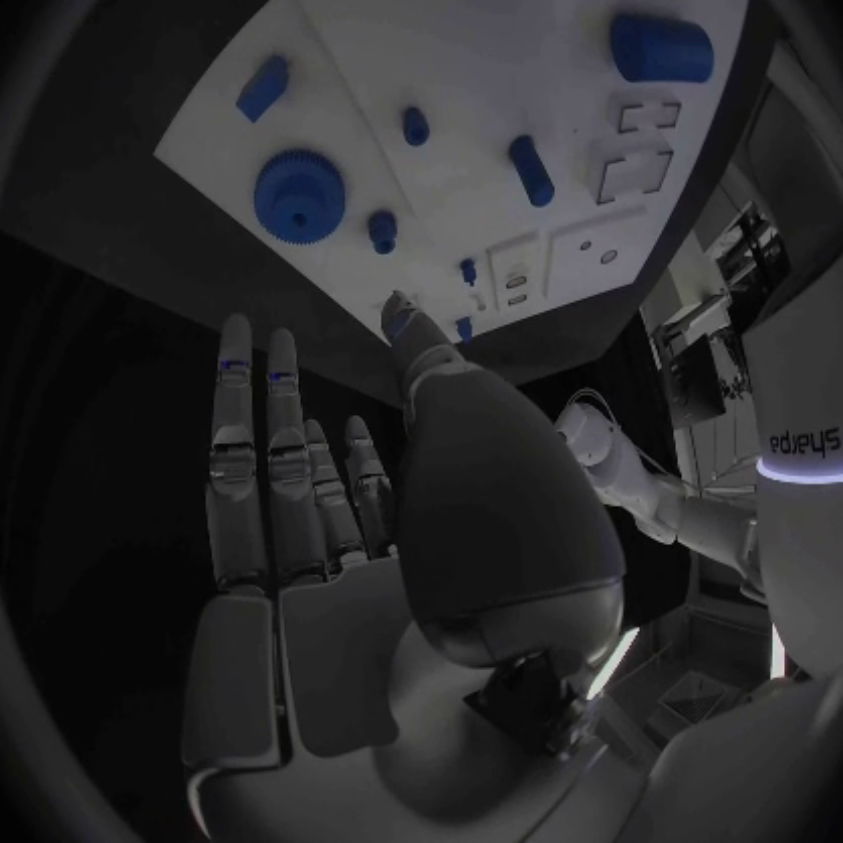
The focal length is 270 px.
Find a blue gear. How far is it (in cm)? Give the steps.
Pixel: (301, 196)
Edge pixels: (299, 150), (299, 243)
Apparent span = 243 - 150 = 93 px
Physical span: about 5.2 cm
Distance from the camera = focal length * physical span / apparent span = 270 * 5.2 / 93 = 15.1 cm
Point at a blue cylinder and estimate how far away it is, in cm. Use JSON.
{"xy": [533, 174], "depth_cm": 12.7}
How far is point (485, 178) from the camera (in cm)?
15.8
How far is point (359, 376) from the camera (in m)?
0.471
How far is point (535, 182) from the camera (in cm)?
12.7
